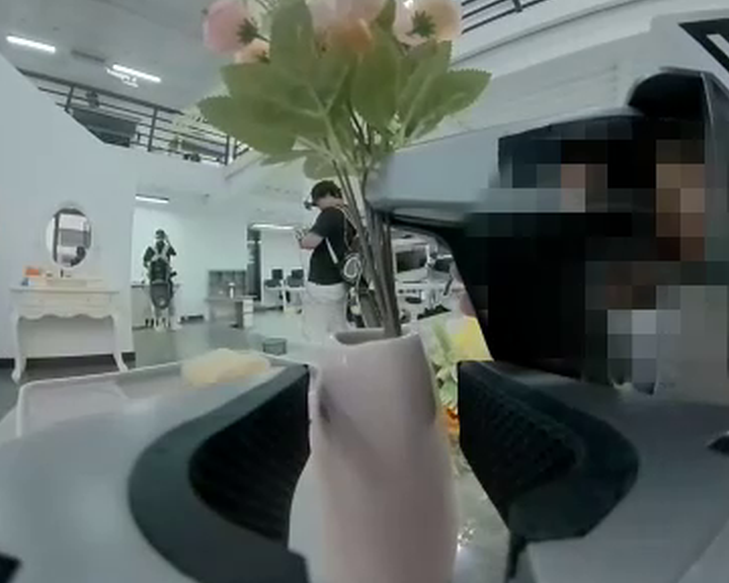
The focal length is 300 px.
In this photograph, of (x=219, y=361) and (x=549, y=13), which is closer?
(x=219, y=361)

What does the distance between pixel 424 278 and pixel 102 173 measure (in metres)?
3.333

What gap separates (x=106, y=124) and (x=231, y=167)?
2.097 metres

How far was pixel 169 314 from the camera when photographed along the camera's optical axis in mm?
4517

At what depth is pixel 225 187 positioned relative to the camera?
469.3 centimetres

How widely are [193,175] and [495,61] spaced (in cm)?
446.4

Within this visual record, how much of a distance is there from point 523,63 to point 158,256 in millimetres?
5217

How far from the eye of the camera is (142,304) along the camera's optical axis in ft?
14.543

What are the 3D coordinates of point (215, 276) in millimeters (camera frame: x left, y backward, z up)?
(2744, -5423, 203)

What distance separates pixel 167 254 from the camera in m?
4.350

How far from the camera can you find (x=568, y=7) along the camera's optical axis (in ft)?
4.335

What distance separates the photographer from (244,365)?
35.0cm

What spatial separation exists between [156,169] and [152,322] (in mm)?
2403

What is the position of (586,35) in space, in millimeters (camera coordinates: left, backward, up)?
(-1610, -1370, 1745)

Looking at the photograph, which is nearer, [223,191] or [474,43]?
[474,43]

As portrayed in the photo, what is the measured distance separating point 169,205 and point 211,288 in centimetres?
165.5

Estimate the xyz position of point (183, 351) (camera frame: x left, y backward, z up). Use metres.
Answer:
(2.092, -3.380, -0.763)

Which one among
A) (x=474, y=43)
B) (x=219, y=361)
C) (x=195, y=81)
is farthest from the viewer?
(x=195, y=81)

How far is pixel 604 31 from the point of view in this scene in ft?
4.194

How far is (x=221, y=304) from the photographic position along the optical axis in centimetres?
550.5

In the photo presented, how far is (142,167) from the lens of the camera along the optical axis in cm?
360.8

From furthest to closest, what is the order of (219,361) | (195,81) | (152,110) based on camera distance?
(195,81), (152,110), (219,361)
